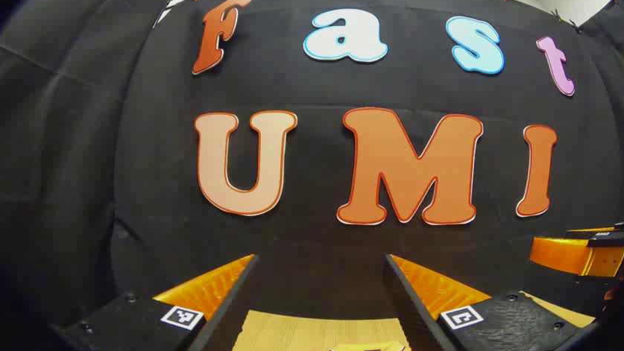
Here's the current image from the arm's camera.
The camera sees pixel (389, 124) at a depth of 0.548 metres.
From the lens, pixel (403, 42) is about 0.542 metres away.
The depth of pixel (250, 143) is 0.600 metres.
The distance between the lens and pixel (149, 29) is 0.596 metres.
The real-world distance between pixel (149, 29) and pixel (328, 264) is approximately 1.137 metres.
